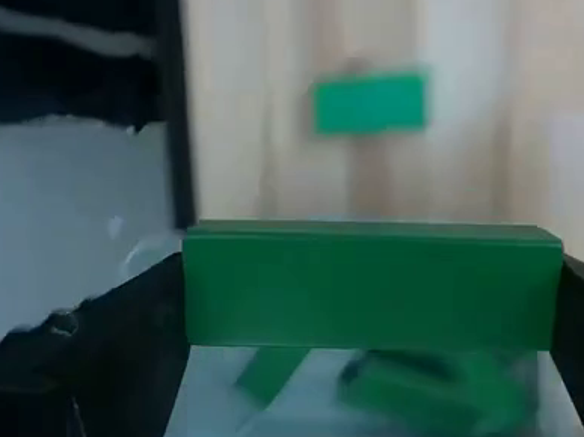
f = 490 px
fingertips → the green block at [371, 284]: 17 millimeters
